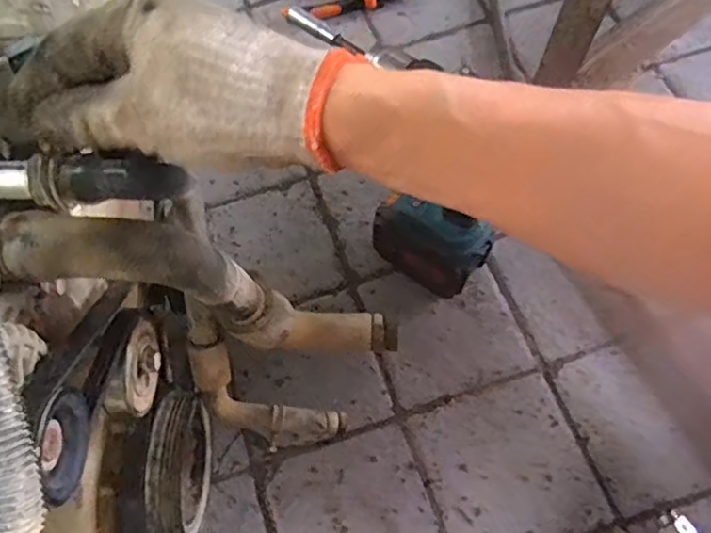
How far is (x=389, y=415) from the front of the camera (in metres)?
0.625

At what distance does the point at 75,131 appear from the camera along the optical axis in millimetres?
279

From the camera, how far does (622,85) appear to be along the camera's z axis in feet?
2.242

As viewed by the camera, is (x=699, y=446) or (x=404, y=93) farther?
(x=699, y=446)

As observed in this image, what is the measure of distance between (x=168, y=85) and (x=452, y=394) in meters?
0.471

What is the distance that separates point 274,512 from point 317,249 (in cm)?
28.7

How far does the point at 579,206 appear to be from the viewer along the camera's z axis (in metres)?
0.291

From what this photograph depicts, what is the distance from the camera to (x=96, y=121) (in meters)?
0.273

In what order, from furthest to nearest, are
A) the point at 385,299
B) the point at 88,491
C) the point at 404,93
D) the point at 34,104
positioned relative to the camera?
the point at 385,299 > the point at 88,491 > the point at 34,104 > the point at 404,93

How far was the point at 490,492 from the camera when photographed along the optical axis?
1.954ft

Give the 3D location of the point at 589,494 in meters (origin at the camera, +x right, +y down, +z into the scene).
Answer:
(0.218, 0.214, 0.589)

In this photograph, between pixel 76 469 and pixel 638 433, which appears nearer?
pixel 76 469

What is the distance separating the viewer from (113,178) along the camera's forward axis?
29.9cm

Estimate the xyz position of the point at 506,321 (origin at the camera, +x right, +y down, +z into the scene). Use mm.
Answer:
(160, 59, 669)

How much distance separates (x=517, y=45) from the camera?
0.815 m

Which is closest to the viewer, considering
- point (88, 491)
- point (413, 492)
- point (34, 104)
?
point (34, 104)

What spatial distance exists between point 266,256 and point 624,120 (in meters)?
0.495

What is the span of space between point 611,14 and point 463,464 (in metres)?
0.640

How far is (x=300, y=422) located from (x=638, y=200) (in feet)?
1.051

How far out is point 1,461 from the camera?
22.7 centimetres

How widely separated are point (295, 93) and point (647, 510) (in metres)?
0.530

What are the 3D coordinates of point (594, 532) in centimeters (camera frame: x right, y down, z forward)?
(21.5, 24.1, 57.2)

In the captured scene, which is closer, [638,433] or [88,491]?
[88,491]
